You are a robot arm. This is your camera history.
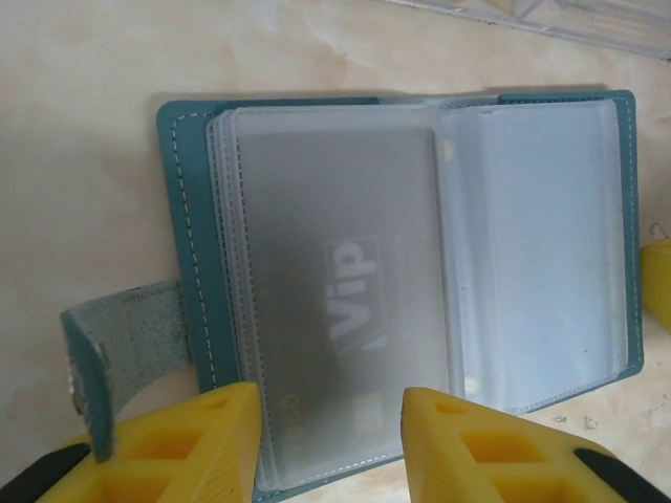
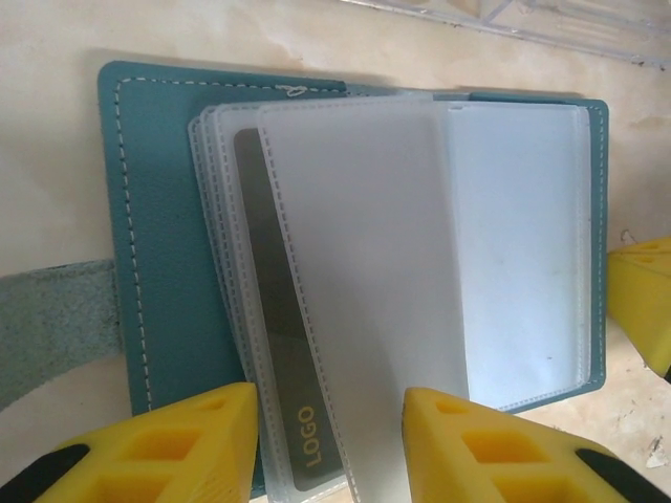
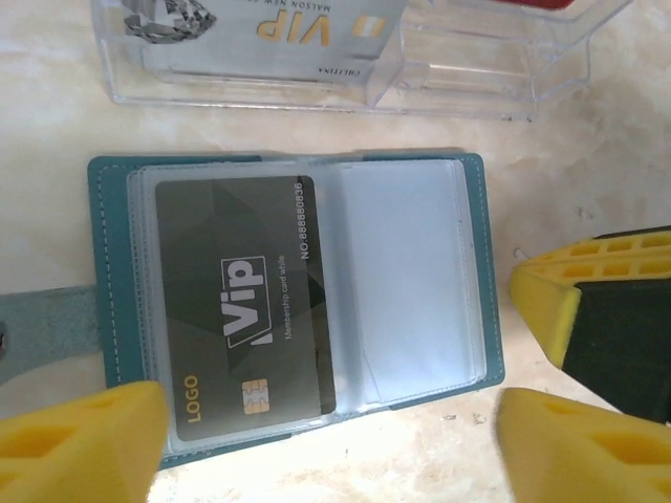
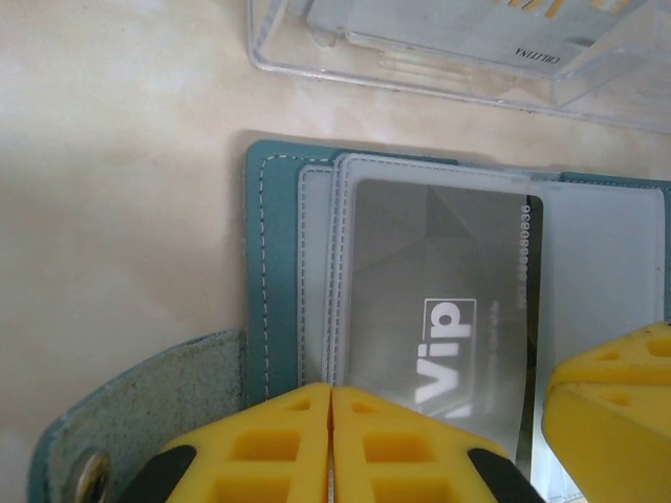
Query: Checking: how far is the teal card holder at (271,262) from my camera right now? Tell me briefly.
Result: 9 cm or so.
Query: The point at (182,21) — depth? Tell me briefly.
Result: Somewhere near 9 cm.
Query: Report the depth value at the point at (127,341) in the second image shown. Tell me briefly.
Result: Estimated at 9 cm.
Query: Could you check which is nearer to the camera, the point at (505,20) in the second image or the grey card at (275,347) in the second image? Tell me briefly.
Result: The grey card at (275,347) in the second image is in front.
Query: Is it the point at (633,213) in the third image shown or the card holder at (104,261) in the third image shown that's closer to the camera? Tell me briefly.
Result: I'd say the card holder at (104,261) in the third image shown.
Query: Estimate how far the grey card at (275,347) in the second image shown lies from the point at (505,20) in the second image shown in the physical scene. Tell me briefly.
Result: Close to 13 cm.
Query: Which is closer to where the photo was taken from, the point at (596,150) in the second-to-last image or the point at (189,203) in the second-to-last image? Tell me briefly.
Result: I'd say the point at (189,203) in the second-to-last image.
